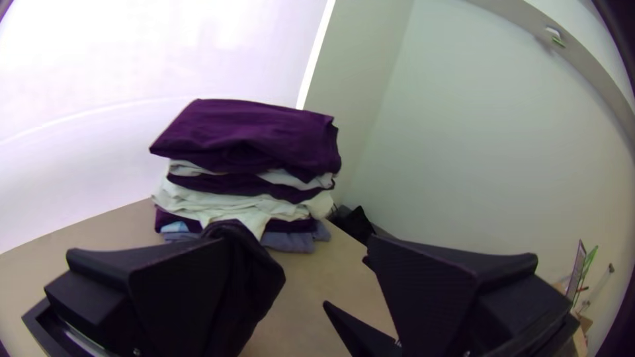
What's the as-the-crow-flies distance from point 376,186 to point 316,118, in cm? It's about 135.1 centimeters.
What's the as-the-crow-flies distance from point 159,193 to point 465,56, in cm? It's about 166.3 centimeters.
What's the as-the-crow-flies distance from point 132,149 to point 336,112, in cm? It's about 92.5 centimeters.
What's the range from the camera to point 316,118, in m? About 0.416 meters from the camera.
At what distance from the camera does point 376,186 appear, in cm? Around 165.0 centimeters.
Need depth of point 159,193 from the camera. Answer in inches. Around 13.3 inches.
